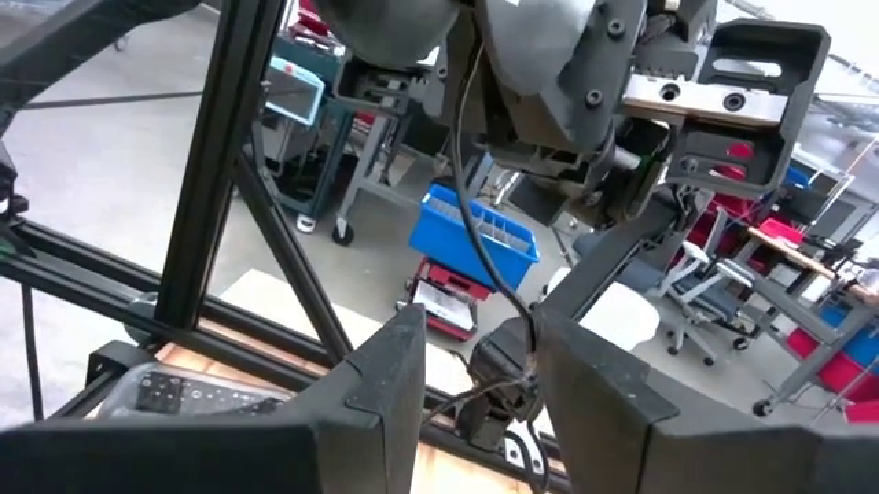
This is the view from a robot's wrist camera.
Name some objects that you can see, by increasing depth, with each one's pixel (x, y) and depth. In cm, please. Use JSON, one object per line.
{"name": "clear plastic container", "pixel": [154, 389], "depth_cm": 38.9}
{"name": "wooden desk", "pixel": [436, 471], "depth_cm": 47.4}
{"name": "white chair", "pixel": [621, 316], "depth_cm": 160.4}
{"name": "blue plastic bin", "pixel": [440, 233], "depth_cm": 192.5}
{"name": "computer monitor", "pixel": [294, 92], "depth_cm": 202.8}
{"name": "metal rolling cart", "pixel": [324, 143], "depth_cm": 238.4}
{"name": "wooden desk", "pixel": [791, 254], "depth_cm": 311.3}
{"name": "computer monitor", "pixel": [800, 205], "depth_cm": 368.9}

